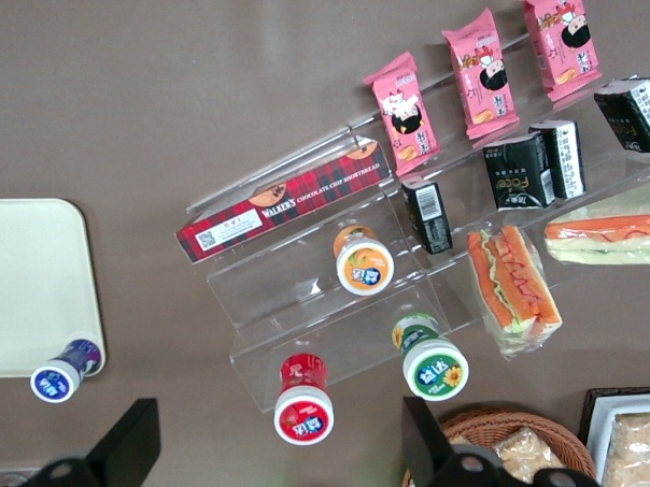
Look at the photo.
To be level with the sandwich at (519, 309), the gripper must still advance 0.177 meters.
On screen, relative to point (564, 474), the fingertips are higher.
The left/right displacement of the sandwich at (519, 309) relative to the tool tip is 0.176 meters right.
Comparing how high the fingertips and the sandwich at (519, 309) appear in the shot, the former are lower.
